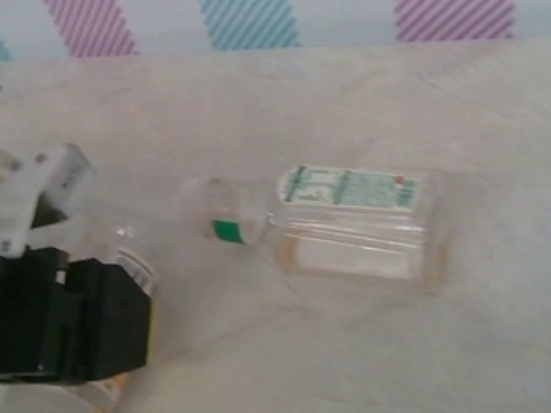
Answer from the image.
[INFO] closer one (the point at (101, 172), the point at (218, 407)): The point at (218, 407)
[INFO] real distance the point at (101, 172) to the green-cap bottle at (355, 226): 0.248 meters
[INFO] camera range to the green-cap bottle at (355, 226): 0.339 meters
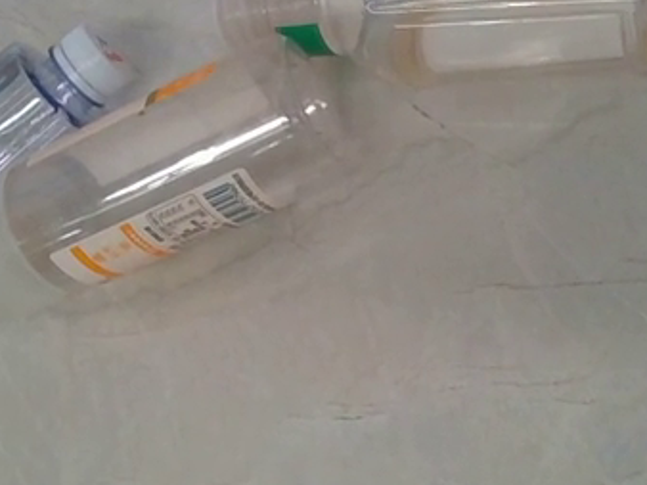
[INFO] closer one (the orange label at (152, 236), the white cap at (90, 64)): The orange label
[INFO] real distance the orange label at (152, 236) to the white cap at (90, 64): 0.095 meters
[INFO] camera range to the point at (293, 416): 0.260 meters
